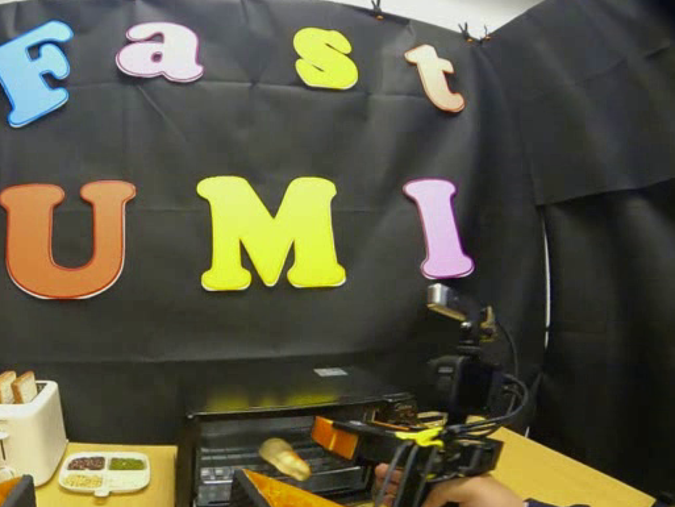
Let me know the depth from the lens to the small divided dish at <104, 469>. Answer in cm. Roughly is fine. around 50 cm
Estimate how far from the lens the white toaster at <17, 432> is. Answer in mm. around 402 mm
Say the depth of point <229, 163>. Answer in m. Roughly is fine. around 0.93 m
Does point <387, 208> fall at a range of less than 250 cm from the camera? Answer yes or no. yes
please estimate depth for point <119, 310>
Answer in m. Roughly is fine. around 0.77 m
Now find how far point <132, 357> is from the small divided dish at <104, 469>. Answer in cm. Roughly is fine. around 31 cm
